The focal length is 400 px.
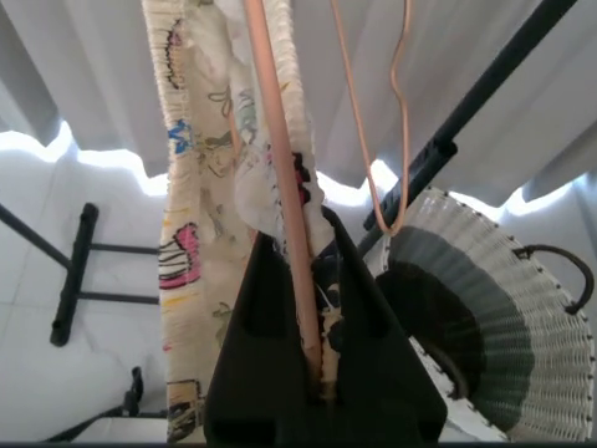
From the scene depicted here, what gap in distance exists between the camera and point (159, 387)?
1007 mm

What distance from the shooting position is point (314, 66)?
0.891 m

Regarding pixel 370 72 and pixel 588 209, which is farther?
pixel 588 209

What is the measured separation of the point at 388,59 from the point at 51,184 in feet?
3.269

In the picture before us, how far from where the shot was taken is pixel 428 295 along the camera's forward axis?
42.28 inches

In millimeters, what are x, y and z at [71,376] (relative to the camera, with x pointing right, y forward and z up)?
(-584, 987, -393)

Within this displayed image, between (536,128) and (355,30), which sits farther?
(536,128)

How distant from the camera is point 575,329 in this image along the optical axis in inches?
31.02

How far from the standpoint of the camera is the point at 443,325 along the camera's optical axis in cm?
108.6

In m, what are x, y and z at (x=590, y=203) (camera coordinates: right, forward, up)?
(0.959, 1.406, 0.068)

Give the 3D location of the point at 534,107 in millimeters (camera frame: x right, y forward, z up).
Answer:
(595, 1068, 295)

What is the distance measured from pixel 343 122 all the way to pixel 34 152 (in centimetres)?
93.4

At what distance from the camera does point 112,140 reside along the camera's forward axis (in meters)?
1.187

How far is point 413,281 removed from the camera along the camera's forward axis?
1.070 metres

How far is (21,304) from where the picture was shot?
102.2cm

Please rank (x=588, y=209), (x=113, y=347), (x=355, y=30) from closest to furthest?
1. (x=355, y=30)
2. (x=113, y=347)
3. (x=588, y=209)

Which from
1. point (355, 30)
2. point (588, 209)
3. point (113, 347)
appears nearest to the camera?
point (355, 30)

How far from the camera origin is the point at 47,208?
112.0 centimetres

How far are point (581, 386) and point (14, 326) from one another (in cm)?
128.1

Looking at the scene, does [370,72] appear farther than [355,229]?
No

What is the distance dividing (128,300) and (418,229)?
2.541 ft

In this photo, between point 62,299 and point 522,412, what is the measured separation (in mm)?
1109

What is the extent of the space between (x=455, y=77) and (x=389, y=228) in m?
0.501
